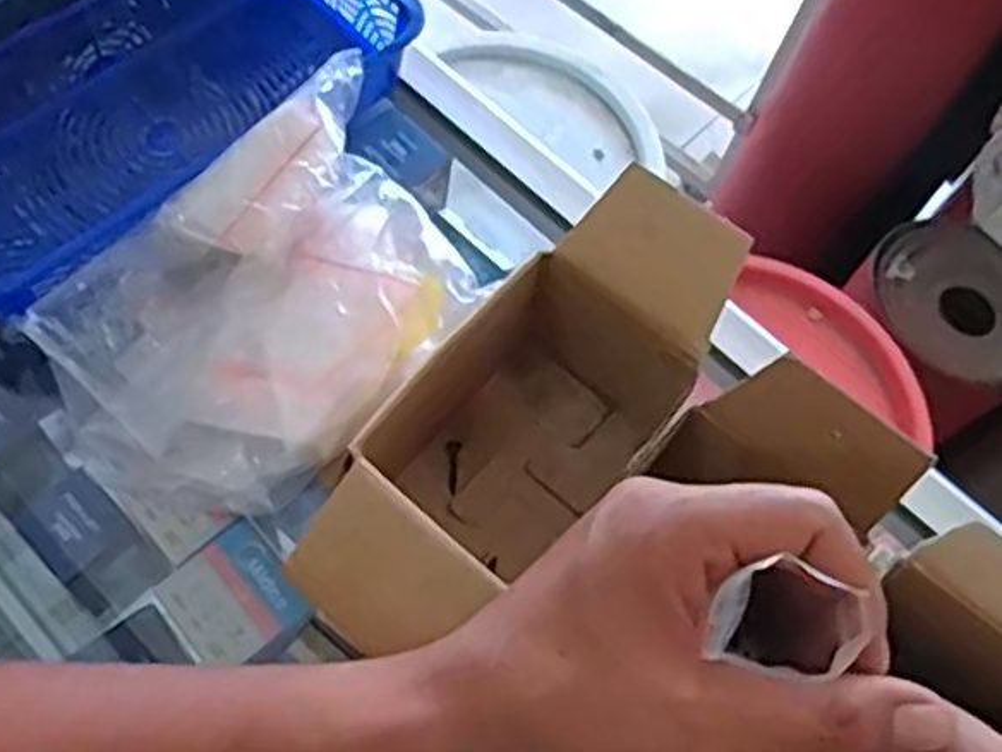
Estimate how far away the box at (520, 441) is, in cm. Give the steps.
Opposite edges: (732, 223), (330, 628)
Actual size ≈ 22.8 cm
Apparent size = √((732 - 330)² + (628 - 223)²) = 571 px
Focal length ≈ 1030 px
Depth = focal length × actual size / apparent size = 1030 × 22.8 / 571 = 41.1 cm
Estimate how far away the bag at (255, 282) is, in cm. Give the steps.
Opposite edges: (80, 466), (411, 193)
Actual size ≈ 18.8 cm
Apparent size = √((411 - 80)² + (466 - 193)²) = 429 px
Depth = focal length × actual size / apparent size = 1030 × 18.8 / 429 = 45.1 cm
